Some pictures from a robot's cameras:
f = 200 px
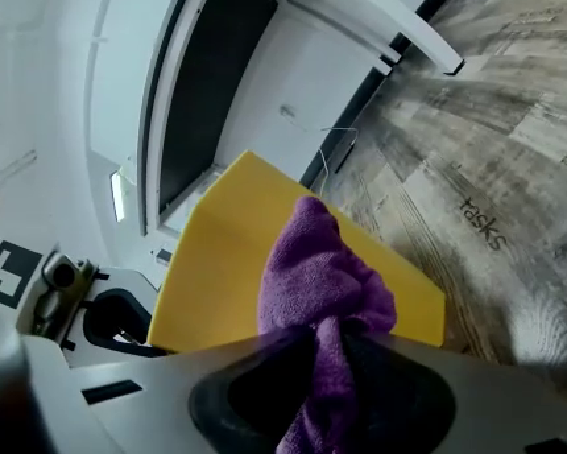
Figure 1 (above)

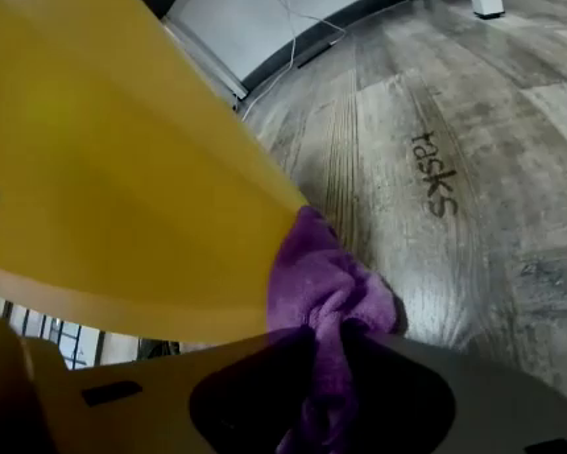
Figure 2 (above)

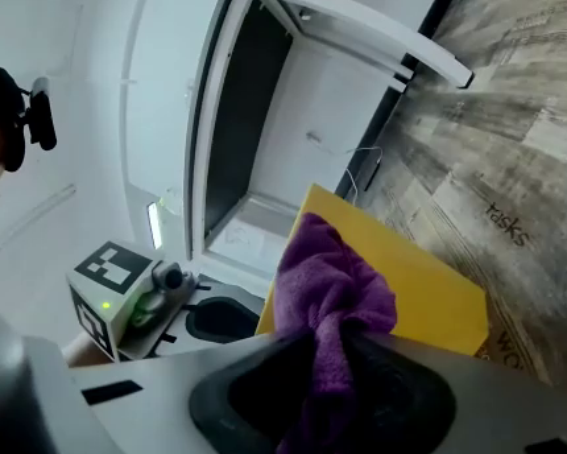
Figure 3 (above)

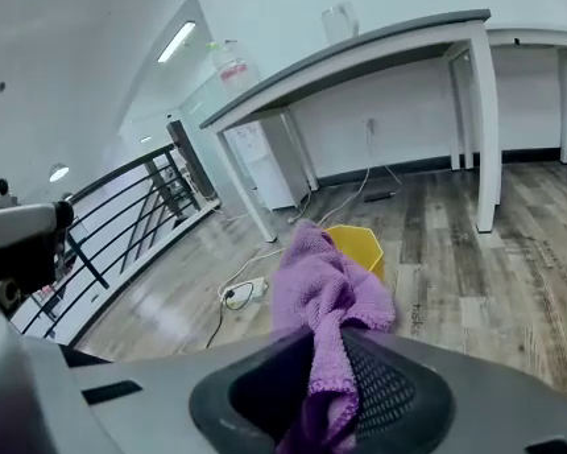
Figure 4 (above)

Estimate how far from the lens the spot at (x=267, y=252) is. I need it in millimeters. 1164 mm
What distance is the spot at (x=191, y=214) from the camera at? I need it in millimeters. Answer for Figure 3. 874 mm
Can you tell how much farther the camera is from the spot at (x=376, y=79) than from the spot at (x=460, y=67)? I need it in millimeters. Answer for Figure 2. 113 mm
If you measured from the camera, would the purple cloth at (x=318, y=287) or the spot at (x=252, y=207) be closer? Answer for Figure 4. the purple cloth at (x=318, y=287)
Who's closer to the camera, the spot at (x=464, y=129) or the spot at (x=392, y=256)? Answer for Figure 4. the spot at (x=392, y=256)
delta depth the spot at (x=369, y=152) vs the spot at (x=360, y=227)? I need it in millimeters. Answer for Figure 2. 35 mm
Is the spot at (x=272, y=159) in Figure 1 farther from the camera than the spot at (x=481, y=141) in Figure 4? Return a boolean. true
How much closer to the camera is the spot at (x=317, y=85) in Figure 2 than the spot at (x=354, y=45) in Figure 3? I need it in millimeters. 428 mm
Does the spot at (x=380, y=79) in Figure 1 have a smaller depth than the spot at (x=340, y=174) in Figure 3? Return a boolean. true
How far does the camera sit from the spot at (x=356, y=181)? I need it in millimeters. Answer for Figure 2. 194 mm
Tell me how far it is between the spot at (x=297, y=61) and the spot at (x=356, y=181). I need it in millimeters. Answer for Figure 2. 968 mm
